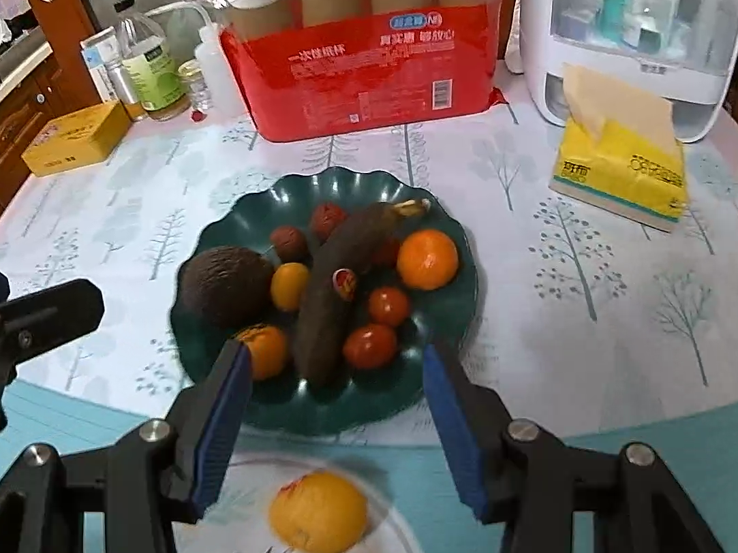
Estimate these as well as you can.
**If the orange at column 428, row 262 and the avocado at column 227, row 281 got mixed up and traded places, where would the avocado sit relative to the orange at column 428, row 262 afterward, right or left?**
right

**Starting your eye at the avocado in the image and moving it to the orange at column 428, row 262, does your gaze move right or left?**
right

